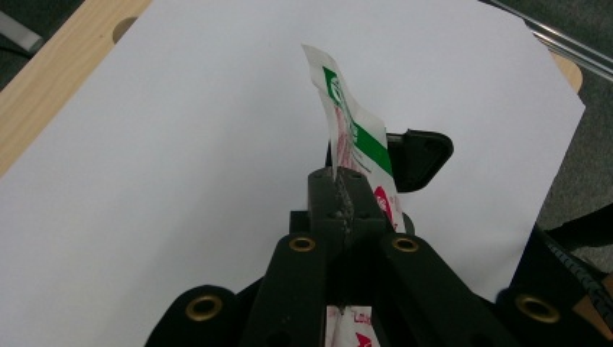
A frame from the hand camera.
Weighing the spot at 139,112 against the bag at pixel 354,136 for camera distance, the nearer is the bag at pixel 354,136.
Weighing the spot at 151,321 against the spot at 206,107 for camera distance, the nearer is the spot at 151,321.
The distance between the camera and the spot at 171,180 comes out to 339 millimeters.
